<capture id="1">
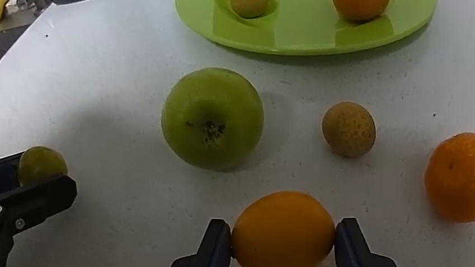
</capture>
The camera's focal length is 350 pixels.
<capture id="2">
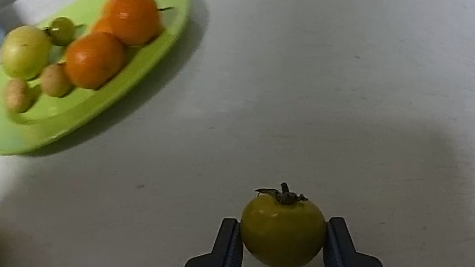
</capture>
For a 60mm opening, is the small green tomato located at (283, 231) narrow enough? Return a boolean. True
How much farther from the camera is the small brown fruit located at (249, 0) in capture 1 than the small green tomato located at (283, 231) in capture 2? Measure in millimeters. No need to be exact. 138mm
